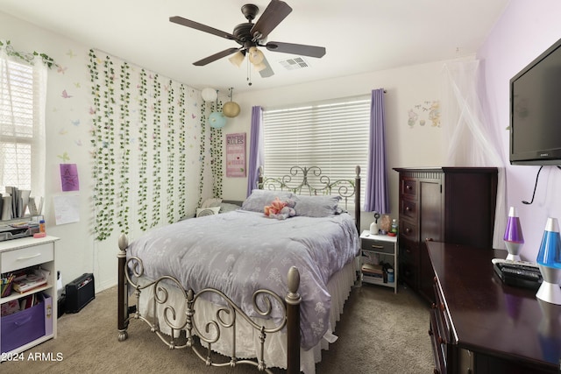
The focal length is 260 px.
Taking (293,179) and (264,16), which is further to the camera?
(293,179)

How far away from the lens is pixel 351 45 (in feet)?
9.20

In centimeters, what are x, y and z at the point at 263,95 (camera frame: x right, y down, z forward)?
(-29, -154, 429)

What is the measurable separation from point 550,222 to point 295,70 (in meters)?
3.08

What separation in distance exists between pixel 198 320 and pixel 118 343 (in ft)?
2.45

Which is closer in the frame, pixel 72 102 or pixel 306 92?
pixel 72 102

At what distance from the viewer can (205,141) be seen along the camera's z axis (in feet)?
14.9

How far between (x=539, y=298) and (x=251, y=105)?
13.5 feet

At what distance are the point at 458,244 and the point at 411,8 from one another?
78.5 inches

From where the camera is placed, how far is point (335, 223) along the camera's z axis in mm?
2645

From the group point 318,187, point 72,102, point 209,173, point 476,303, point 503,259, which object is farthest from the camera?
point 209,173

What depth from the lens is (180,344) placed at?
204 centimetres

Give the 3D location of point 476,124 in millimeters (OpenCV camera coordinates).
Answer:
(1783, -566, 2334)

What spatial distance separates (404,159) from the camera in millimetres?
3383

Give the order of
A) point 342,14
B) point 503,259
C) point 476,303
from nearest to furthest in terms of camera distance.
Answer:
point 476,303 → point 503,259 → point 342,14

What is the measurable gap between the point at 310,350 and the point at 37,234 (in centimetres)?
244

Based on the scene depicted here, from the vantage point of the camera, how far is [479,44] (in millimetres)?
2738

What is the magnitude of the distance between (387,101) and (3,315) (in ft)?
14.4

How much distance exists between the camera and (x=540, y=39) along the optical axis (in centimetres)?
158

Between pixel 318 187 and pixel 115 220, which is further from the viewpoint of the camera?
pixel 318 187

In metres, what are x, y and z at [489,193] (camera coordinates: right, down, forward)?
(1.81, 0.05, 2.22)

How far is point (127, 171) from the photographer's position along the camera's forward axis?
3277mm

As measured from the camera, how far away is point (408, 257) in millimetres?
2938
